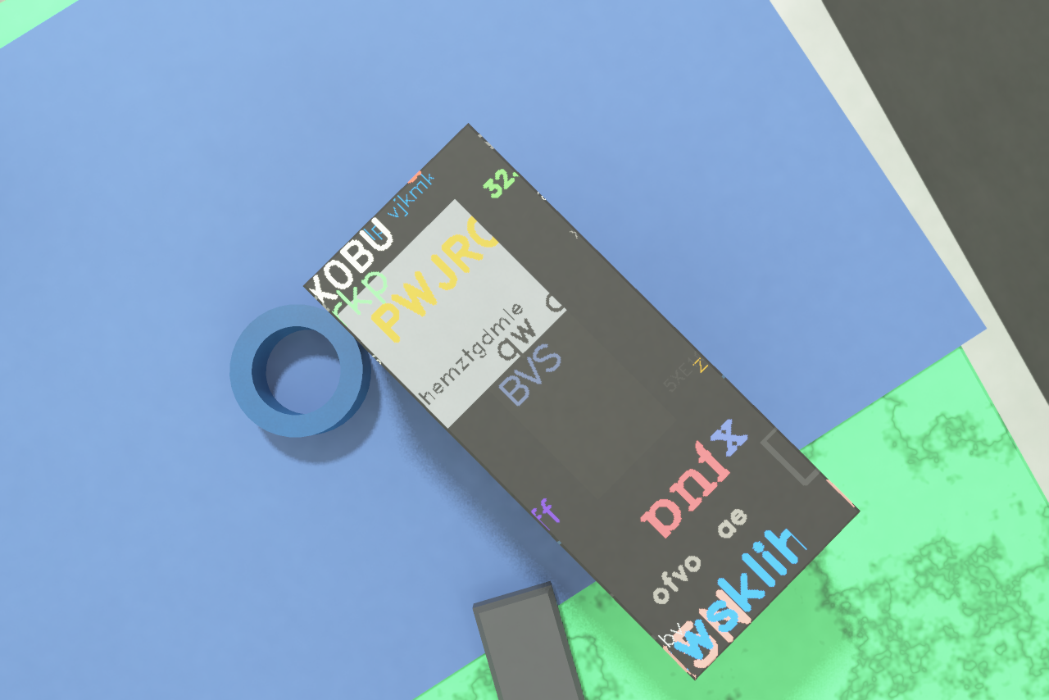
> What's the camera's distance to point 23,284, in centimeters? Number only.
36.5
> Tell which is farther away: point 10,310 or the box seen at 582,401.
point 10,310
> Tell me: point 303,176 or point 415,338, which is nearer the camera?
point 415,338
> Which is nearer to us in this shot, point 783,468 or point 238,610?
point 783,468
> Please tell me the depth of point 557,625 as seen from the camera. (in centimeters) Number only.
34.7
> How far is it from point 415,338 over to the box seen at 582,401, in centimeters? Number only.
5.0
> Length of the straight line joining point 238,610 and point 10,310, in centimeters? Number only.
14.3
